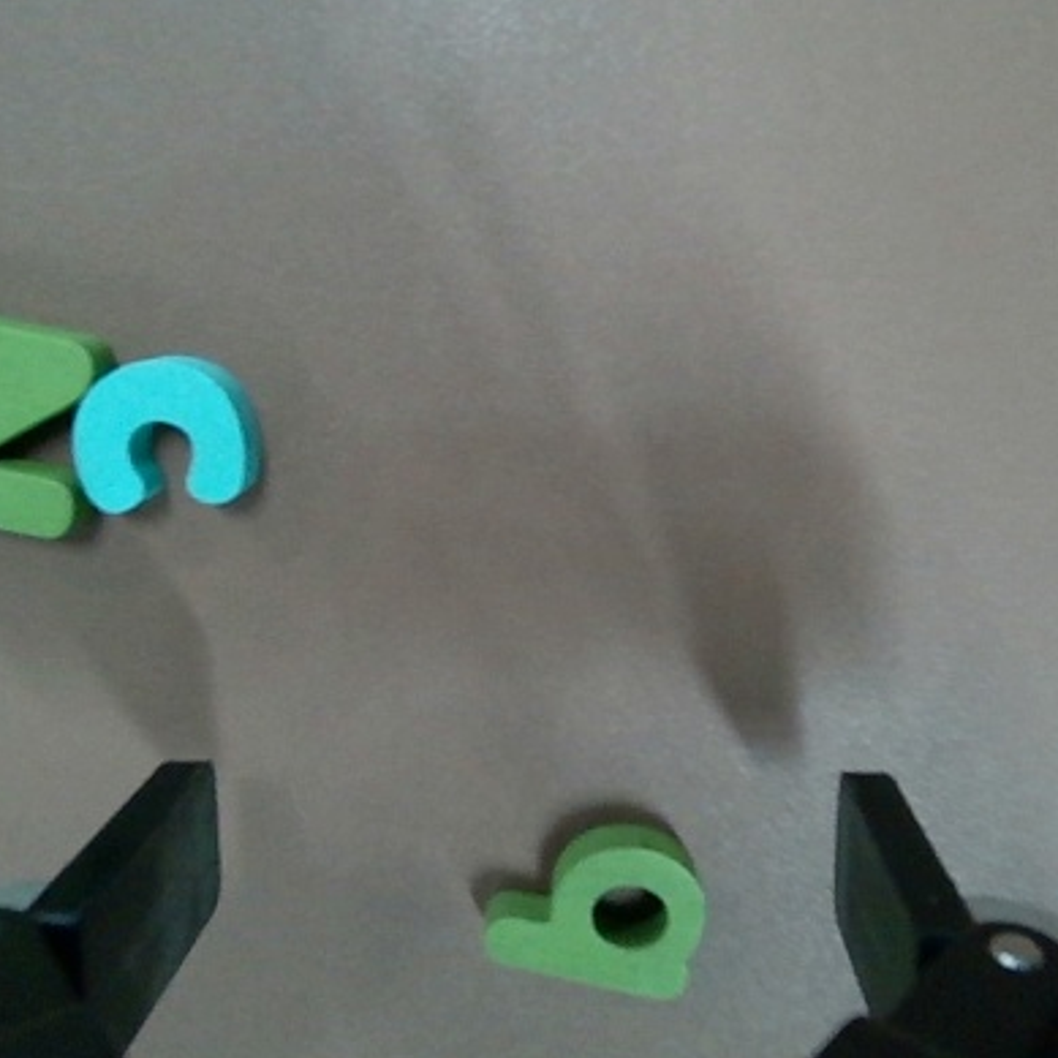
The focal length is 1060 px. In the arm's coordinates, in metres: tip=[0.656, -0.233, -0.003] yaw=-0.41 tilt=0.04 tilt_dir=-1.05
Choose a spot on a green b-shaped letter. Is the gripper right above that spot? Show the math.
Green b-shaped letter: pixel (602, 915)
Going straight down, the gripper lands at: (530, 811)
Gap right in the picture ≈ 0.011 m
Gap up in the picture ≈ -0.017 m
Picture right, in the arm's axes = (cos(yaw), sin(yaw)) = (cos(-0.41), sin(-0.41)) = (0.917, -0.399)
Picture up, in the arm's axes = (-sin(yaw), cos(yaw)) = (0.399, 0.917)
Move = gap right * picture right + gap up * picture up = 0.011 * (0.917, -0.399) + (-0.017) * (0.399, 0.917) = (0.003, -0.020) m
Goal = tip + move = (0.656, -0.233) + (0.003, -0.020) = (0.659, -0.253) m
Length of the move = sqrt(0.003^2 + (-0.020)^2) = 0.02022 m
Lined up (within 0.02 m)? 0.02022 >= 0.02, so no
